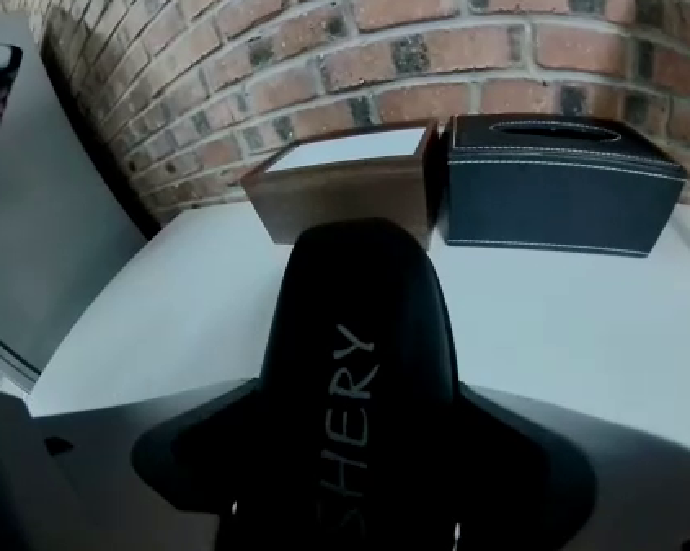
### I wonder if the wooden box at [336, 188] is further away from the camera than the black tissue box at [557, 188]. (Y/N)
Y.

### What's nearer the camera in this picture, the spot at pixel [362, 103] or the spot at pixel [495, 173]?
The spot at pixel [495, 173].

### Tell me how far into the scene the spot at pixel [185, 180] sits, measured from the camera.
19.6 in.

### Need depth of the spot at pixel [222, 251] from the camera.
14.1 in.

